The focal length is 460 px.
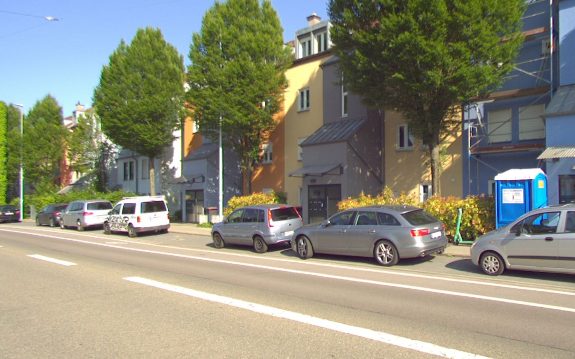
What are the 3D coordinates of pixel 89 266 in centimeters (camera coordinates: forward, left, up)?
(1113, 451, -196)

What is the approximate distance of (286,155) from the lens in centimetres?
2678

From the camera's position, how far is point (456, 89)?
46.7 feet

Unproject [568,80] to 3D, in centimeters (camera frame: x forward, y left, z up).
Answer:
(1446, -936, 323)

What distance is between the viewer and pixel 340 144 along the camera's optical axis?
20.2 meters

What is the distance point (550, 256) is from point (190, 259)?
9309 mm

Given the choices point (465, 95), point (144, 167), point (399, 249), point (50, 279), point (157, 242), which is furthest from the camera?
point (144, 167)

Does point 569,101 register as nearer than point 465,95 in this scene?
Yes

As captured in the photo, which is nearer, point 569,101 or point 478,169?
point 569,101

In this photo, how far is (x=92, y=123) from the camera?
122 ft

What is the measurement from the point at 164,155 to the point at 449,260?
82.4ft

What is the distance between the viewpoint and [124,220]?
23372 millimetres

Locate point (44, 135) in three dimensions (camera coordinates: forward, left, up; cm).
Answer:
(4453, 2183, 389)

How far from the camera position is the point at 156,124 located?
30706 millimetres

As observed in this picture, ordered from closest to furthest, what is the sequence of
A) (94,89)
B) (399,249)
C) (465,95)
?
(399,249)
(465,95)
(94,89)

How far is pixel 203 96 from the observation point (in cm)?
2315

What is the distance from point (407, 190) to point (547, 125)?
24.9 ft

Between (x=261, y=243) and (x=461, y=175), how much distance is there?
29.4ft

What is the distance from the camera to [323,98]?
23.1 m

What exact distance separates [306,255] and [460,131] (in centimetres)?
933

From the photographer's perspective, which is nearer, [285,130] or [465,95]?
[465,95]

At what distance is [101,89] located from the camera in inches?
1262

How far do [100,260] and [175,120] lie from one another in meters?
19.9
